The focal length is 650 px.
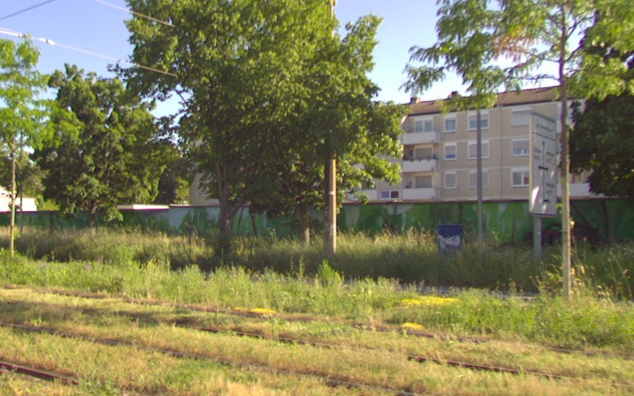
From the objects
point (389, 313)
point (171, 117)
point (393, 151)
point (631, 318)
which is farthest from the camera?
point (393, 151)

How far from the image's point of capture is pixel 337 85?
21.4 meters

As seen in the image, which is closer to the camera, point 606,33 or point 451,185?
point 606,33

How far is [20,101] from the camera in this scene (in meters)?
15.6

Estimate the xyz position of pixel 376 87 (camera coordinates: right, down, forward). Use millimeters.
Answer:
(1795, -3439, 21751)

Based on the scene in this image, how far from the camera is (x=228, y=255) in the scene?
869 inches

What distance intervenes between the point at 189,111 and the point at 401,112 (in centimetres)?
728

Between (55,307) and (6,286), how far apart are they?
15.0 feet

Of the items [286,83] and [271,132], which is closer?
[286,83]

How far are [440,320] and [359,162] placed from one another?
19.5m

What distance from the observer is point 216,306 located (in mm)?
11062

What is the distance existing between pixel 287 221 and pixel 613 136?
54.3ft

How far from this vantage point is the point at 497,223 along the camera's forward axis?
28848 millimetres

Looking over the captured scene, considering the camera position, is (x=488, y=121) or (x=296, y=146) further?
(x=488, y=121)

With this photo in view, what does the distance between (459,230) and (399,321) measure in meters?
14.9

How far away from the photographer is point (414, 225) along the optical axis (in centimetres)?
3054

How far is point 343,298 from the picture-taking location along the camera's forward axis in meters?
11.3

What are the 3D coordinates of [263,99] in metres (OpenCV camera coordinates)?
(-1.62, -2.89, 19.62)

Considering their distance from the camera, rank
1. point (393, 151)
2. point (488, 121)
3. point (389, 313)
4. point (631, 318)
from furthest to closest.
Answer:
1. point (488, 121)
2. point (393, 151)
3. point (389, 313)
4. point (631, 318)

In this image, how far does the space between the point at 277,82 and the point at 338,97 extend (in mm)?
2420

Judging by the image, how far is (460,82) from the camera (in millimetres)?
10992

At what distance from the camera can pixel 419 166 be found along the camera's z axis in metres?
70.4

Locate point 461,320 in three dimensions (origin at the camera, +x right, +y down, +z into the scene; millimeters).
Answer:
(1925, 1629, 9441)
